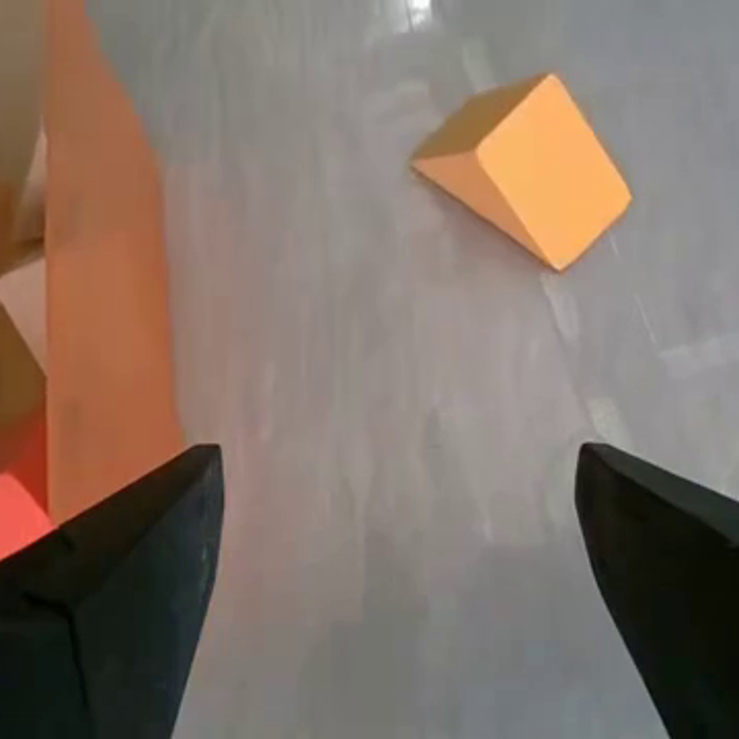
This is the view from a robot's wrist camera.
### need to line up on the orange block at pixel (x=516, y=157), how much each way
Right by 0.04 meters; up by 0.05 meters.

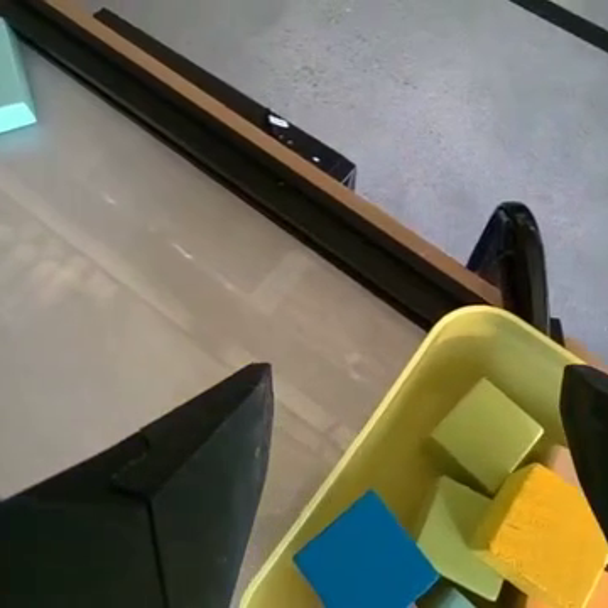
### need to line up on the green block at pixel (x=487, y=433), how much each way
Right by 0.03 meters; down by 0.06 meters.

